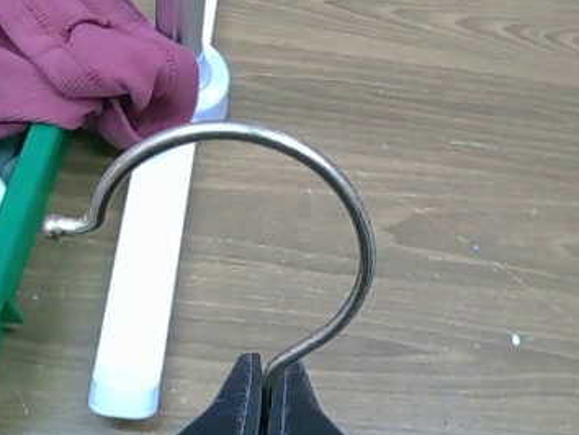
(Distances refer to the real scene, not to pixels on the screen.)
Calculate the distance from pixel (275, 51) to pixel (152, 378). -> The distance of pixel (275, 51) from pixel (152, 378) is about 23.0 cm.
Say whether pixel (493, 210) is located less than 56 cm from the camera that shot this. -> Yes.
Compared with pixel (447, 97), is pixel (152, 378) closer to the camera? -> Yes.
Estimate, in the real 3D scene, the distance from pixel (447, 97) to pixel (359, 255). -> The 3D distance between pixel (447, 97) and pixel (359, 255) comes to 13.5 cm.
